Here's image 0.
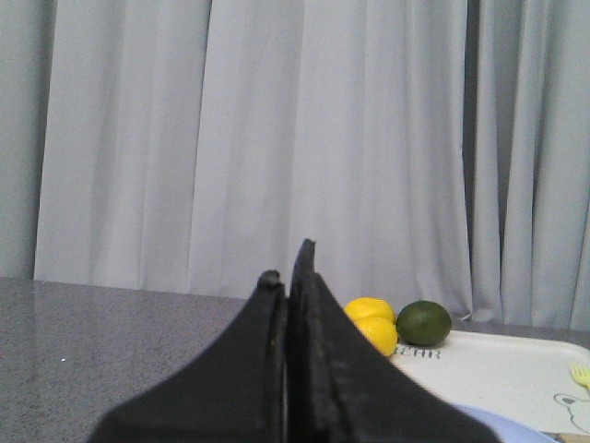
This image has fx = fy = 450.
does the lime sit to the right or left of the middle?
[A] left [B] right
[B] right
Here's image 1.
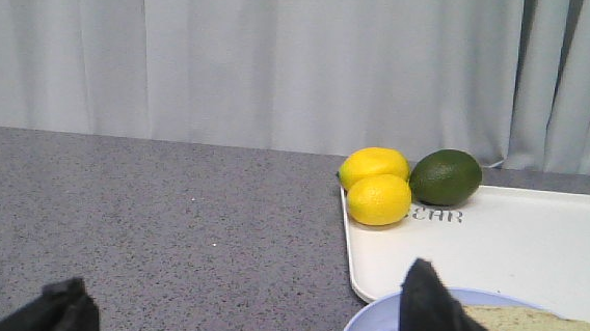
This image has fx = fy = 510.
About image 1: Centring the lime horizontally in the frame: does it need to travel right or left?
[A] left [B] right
[A] left
